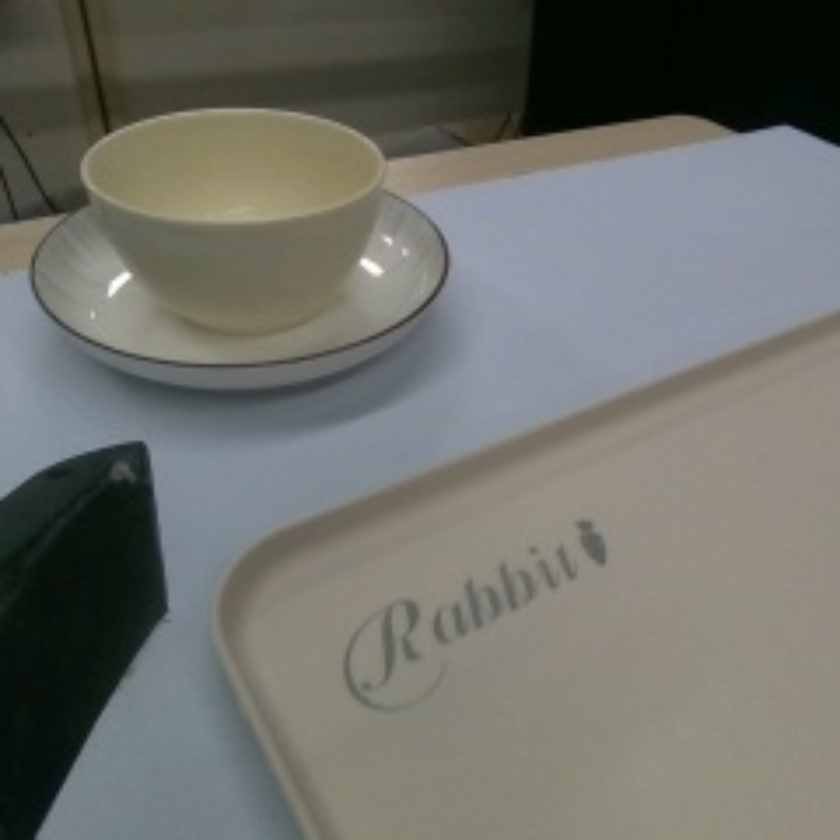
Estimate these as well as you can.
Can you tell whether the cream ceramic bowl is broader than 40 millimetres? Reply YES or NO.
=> YES.
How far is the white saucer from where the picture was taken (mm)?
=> Roughly 336 millimetres.
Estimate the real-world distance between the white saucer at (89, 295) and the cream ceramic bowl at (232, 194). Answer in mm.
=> Roughly 85 millimetres.
